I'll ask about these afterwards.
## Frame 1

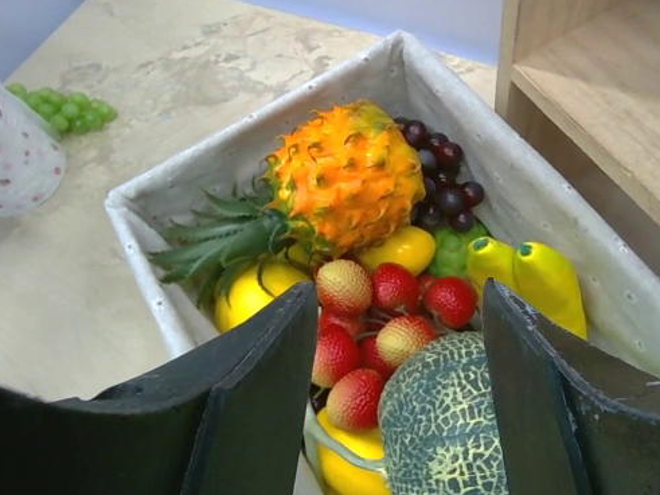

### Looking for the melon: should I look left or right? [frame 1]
Right

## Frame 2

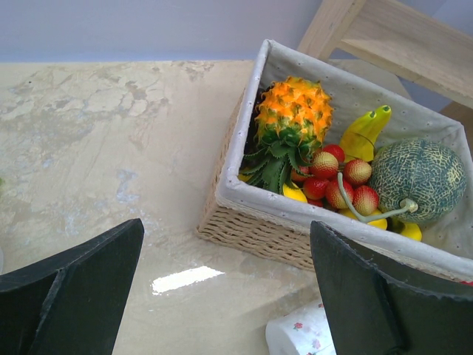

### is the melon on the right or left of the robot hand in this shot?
Right

